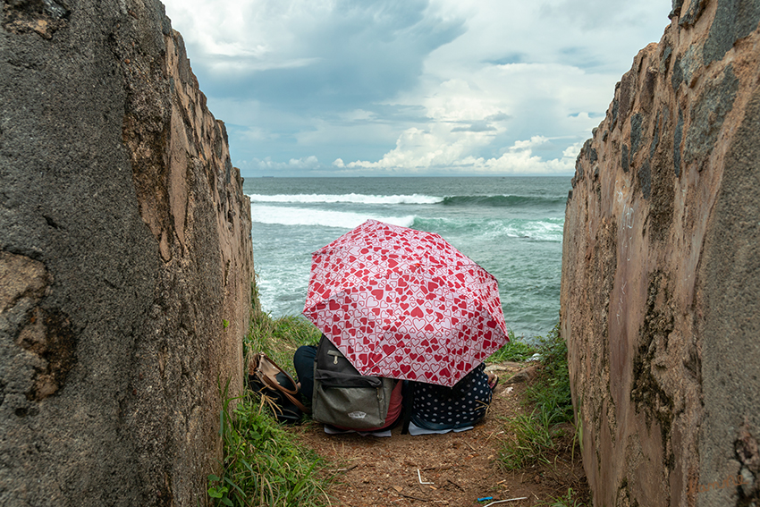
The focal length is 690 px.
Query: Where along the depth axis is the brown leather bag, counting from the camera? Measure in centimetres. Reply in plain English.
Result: Depth: 310 cm.
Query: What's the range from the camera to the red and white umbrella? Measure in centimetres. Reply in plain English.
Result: Around 306 cm.
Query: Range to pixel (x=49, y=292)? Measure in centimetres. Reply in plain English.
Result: Maybe 151 cm.
